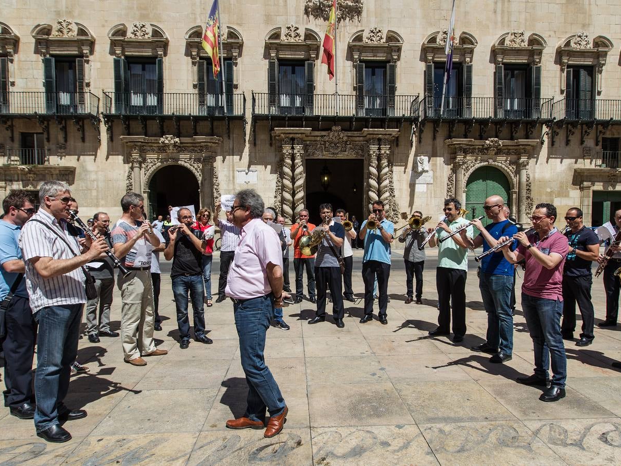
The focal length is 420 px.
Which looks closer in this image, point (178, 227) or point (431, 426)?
point (431, 426)

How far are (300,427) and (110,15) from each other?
2006cm

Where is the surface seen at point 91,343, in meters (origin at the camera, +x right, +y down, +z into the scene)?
(-3.19, 1.60, 6.18)

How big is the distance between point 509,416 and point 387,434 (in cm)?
118

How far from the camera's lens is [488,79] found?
1913 centimetres

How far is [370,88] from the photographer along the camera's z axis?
19056 mm

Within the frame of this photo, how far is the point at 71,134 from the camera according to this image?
18.4 metres

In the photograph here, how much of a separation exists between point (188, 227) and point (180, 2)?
52.9 ft

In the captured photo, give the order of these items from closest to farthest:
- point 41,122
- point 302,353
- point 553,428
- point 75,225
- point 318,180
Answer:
point 553,428, point 75,225, point 302,353, point 41,122, point 318,180

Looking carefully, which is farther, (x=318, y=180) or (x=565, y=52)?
(x=318, y=180)

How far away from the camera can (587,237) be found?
18.9 ft

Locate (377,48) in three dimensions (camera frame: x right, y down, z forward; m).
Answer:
(3.02, -8.26, 18.66)

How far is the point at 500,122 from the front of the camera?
1894cm

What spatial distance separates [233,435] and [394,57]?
60.4 feet

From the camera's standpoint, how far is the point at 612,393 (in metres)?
4.16

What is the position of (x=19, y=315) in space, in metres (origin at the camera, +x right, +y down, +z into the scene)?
(-2.80, 0.80, 4.10)

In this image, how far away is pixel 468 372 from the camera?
188 inches

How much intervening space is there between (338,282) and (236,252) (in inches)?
141

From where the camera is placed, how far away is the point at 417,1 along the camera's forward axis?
1875 cm

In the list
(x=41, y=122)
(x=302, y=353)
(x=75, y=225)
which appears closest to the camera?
(x=75, y=225)

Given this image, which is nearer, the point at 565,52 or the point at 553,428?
the point at 553,428

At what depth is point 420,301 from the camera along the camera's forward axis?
28.1 ft

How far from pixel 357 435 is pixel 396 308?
483cm
